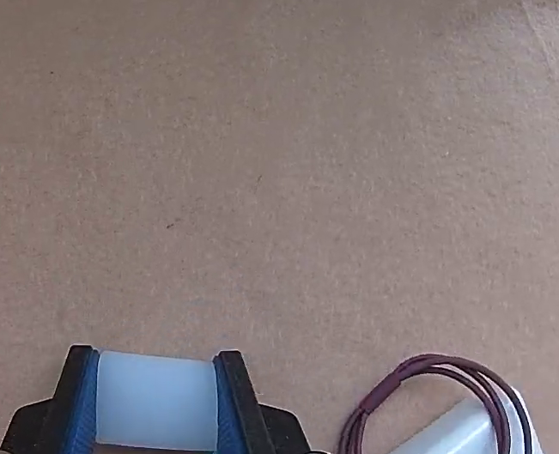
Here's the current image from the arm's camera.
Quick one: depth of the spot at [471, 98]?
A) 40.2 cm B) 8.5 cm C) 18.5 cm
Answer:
C
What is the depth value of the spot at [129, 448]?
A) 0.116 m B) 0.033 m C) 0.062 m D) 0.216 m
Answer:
A
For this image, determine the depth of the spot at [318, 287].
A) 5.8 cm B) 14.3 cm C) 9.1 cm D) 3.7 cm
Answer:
B
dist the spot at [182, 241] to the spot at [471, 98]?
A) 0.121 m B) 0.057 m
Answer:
A
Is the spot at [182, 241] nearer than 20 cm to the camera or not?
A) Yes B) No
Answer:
A
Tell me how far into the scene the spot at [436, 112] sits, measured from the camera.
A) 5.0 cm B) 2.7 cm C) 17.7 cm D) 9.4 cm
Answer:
C
